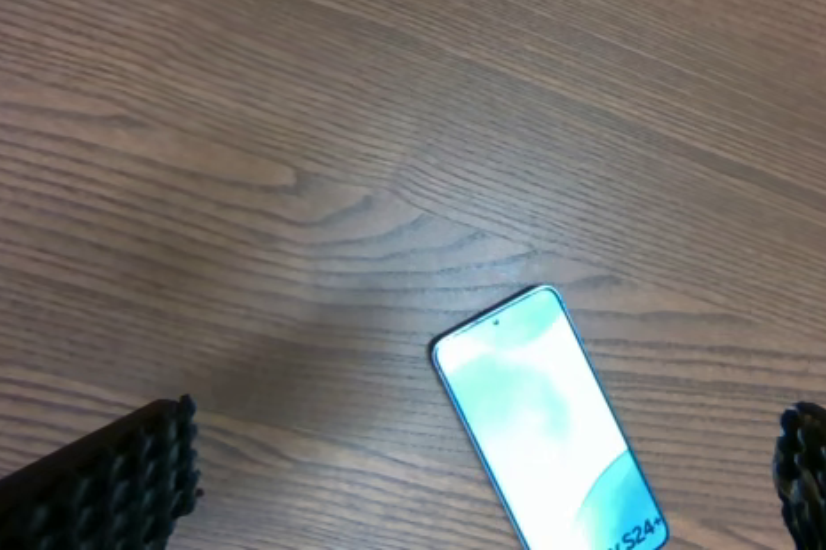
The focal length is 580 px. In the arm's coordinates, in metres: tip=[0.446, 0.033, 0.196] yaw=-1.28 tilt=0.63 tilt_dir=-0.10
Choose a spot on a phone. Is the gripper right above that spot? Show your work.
Phone: pixel (512, 364)
Going straight down, the gripper lands at: (358, 344)
Error right in the picture ~ 0.077 m
Error up in the picture ~ -0.010 m
Picture right, in the arm's axes = (cos(yaw), sin(yaw)) = (cos(-1.28), sin(-1.28)) = (0.287, -0.958)
Picture up, in the arm's axes = (-sin(yaw), cos(yaw)) = (0.958, 0.287)
Move = error right * picture right + error up * picture up = 0.077 * (0.287, -0.958) + (-0.010) * (0.958, 0.287) = (0.013, -0.077) m
Target = tip + move = (0.446, 0.033) + (0.013, -0.077) = (0.459, -0.044) m
Distance to move = sqrt(0.013**2 + (-0.077)**2) = 0.078 m
Lined up (within 0.02 m)? 0.078 >= 0.02, so no
